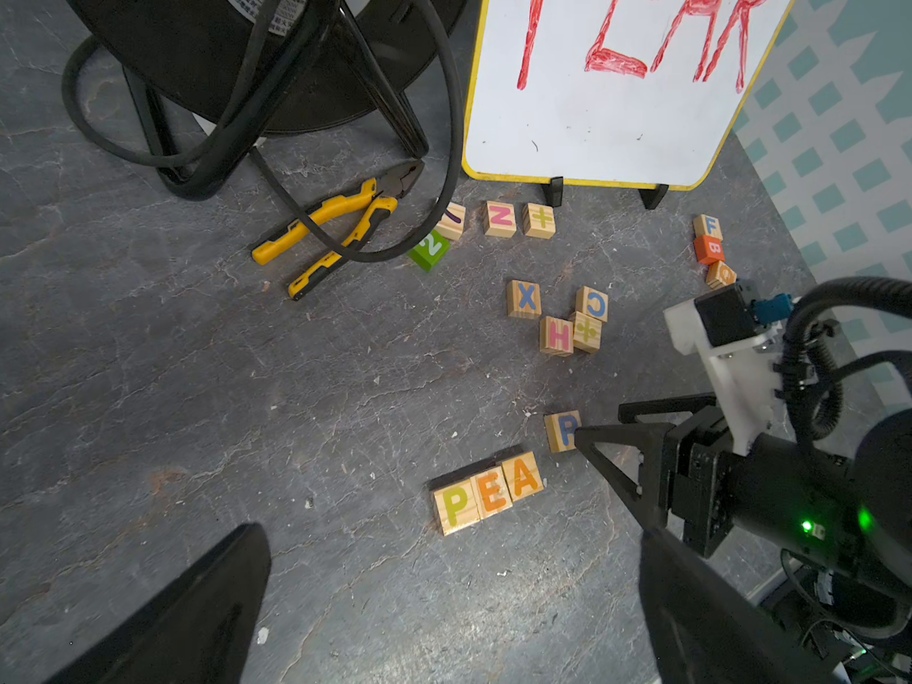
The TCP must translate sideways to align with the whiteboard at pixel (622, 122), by 7.0 inches to the right.
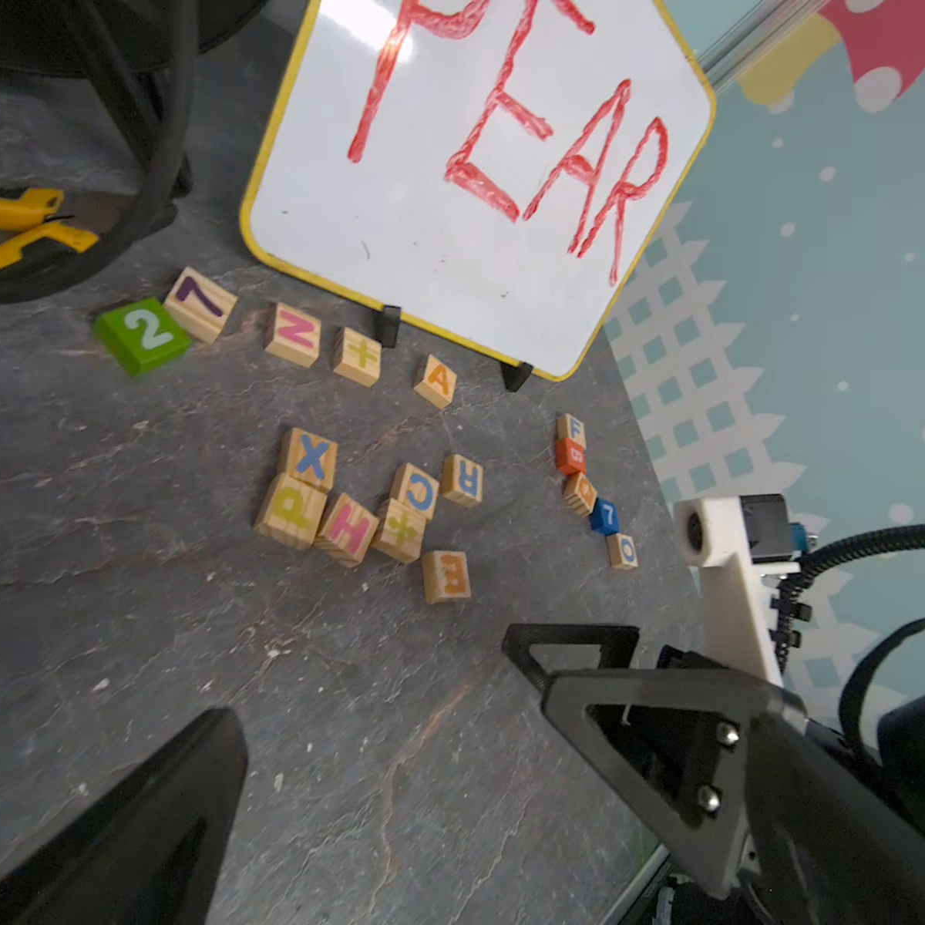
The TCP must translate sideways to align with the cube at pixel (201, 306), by 6.3 inches to the left.
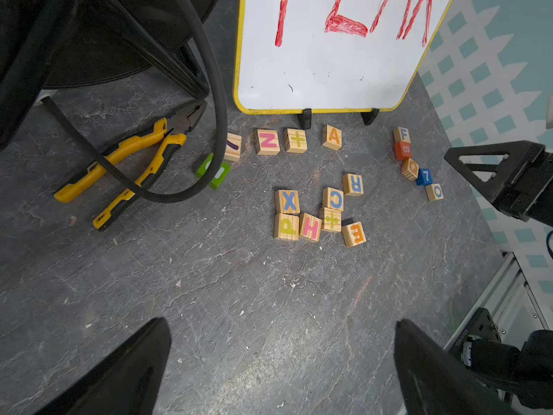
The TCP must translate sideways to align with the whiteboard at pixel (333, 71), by 3.0 inches to the right.
